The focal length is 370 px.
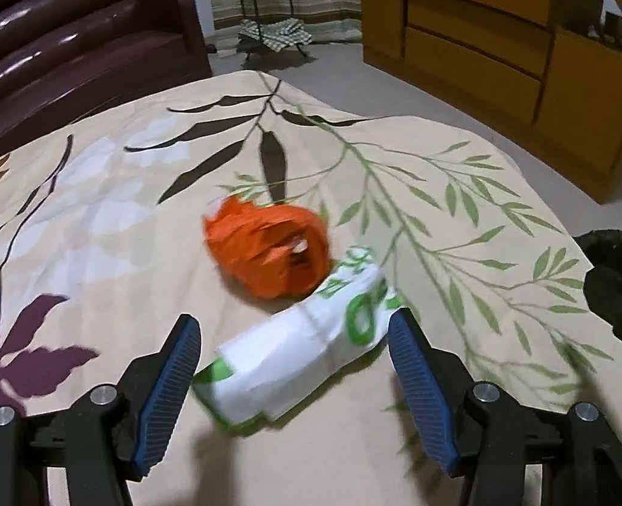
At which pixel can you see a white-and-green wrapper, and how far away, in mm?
(307, 354), 122 mm

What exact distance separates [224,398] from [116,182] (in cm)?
20.8

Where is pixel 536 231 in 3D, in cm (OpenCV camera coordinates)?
(12.3, -1.0, 17.5)

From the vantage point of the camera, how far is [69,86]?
1.197m

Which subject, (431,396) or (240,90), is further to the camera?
(240,90)

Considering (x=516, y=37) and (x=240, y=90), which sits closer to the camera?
(x=240, y=90)

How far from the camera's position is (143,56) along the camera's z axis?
53.01 inches

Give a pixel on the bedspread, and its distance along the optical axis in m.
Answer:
(95,209), 0.216 m

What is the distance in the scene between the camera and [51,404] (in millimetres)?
130

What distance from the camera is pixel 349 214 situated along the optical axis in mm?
199

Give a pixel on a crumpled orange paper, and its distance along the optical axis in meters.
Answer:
[267, 254], 0.146 meters

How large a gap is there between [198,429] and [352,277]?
85mm

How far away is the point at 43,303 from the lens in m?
0.167

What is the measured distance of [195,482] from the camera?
0.376ft

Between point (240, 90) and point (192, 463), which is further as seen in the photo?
point (240, 90)

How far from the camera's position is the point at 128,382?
0.080 m

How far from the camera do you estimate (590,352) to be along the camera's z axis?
12.8 cm

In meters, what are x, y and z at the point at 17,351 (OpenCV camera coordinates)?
(-0.155, 0.056, 0.147)

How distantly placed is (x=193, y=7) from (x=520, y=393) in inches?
72.53

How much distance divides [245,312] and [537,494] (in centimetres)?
14.7
